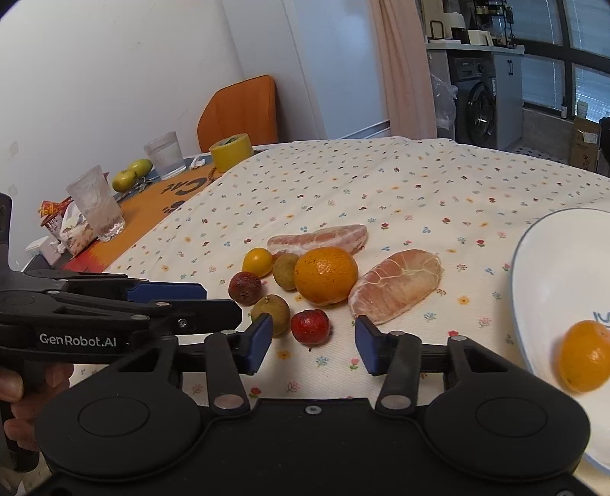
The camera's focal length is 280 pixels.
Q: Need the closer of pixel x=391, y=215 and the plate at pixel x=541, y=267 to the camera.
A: The plate at pixel x=541, y=267, by the look of it.
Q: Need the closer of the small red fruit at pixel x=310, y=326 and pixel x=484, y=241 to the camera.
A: The small red fruit at pixel x=310, y=326, by the look of it.
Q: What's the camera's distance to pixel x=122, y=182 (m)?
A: Maybe 0.640 metres.
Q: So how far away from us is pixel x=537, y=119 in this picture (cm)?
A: It's roughly 171.3 centimetres from the lens.
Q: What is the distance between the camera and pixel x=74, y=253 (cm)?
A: About 41.6 centimetres.
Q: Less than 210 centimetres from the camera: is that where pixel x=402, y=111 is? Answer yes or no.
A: Yes
